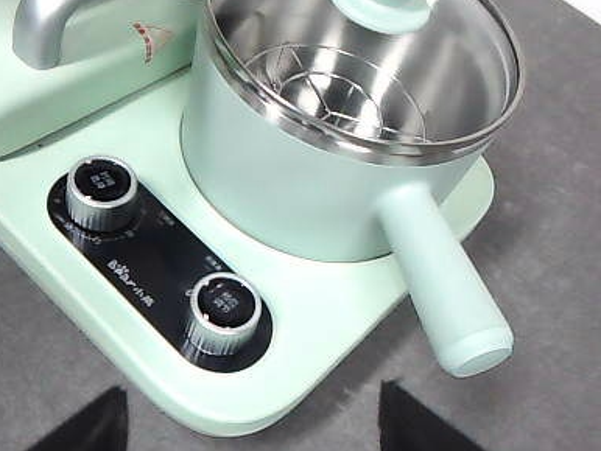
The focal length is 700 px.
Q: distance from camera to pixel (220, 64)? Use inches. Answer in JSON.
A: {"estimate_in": 12.1}
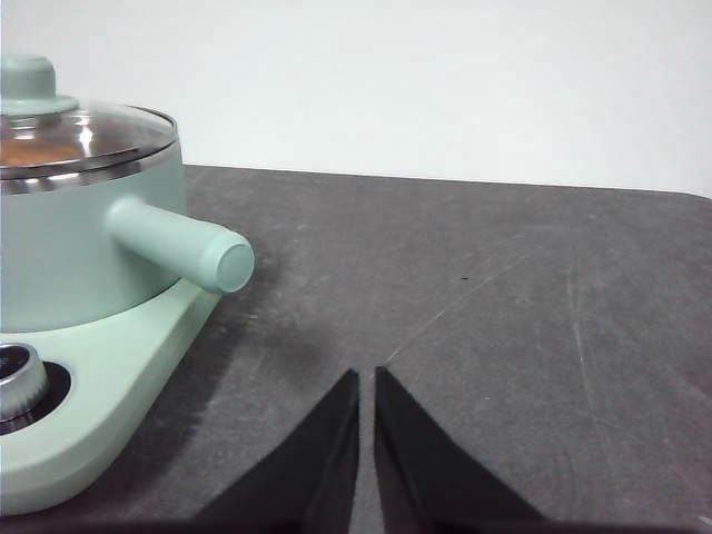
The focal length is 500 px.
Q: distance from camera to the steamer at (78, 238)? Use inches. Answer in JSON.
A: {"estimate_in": 10.4}
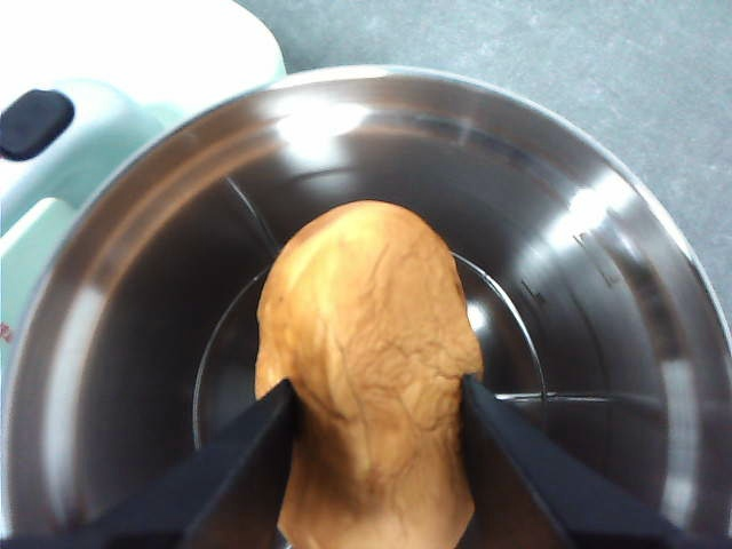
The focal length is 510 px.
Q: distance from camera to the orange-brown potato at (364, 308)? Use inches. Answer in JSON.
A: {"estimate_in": 4.2}
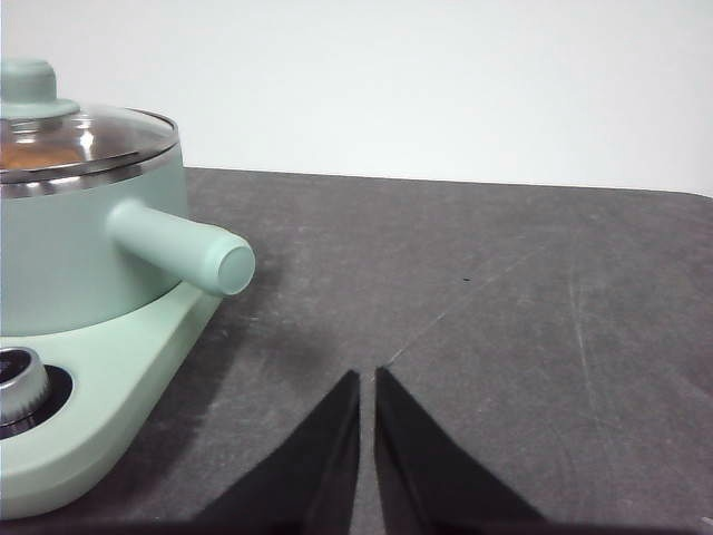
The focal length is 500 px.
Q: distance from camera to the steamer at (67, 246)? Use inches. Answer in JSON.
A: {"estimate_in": 10.3}
